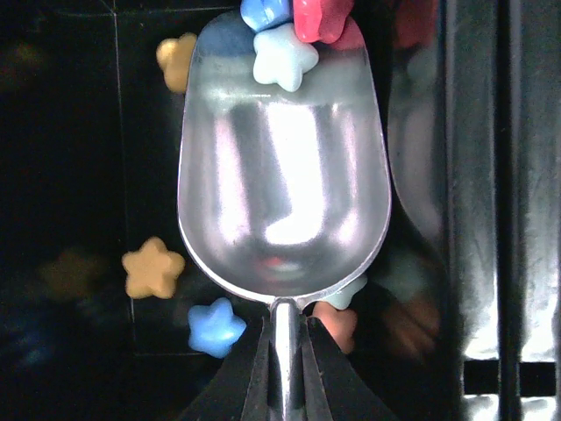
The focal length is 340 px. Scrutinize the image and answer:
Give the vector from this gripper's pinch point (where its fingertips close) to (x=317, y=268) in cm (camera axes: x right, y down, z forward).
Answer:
(0.9, -1.8, 0.6)

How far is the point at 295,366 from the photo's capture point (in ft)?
0.24

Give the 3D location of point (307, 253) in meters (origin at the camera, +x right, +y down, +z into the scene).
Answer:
(0.007, 0.012, 0.106)

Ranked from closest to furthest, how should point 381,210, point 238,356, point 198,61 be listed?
point 238,356 < point 381,210 < point 198,61

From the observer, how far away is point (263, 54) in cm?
12.1

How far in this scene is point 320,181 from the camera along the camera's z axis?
0.366ft

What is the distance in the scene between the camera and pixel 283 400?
0.235 ft

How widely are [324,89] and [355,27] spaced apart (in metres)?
0.02

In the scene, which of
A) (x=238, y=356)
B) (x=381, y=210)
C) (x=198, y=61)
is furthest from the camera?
(x=198, y=61)

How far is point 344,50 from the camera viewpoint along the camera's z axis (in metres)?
0.12

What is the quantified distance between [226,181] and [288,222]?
0.99 inches

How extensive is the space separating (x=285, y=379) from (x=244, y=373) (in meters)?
0.01

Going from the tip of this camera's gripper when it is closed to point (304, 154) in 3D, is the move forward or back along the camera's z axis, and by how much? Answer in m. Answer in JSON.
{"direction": "forward", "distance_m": 0.020}

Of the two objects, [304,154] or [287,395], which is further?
[304,154]

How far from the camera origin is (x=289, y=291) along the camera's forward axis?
94 mm

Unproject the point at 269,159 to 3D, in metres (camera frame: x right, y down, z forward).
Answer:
(-0.005, -0.018, 0.117)

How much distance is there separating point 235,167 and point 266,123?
19 millimetres

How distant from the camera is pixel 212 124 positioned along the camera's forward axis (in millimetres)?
120

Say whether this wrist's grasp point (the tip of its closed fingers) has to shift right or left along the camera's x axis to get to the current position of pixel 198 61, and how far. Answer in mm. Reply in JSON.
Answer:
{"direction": "left", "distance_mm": 31}

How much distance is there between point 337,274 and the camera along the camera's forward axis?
0.10 metres

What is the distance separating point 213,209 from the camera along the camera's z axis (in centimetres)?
11.2

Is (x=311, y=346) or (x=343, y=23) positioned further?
(x=343, y=23)

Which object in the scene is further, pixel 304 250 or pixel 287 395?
pixel 304 250

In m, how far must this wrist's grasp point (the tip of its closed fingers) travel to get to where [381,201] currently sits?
0.05

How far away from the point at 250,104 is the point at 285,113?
0.01m

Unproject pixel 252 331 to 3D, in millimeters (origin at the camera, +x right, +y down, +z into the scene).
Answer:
(-8, 28, 82)
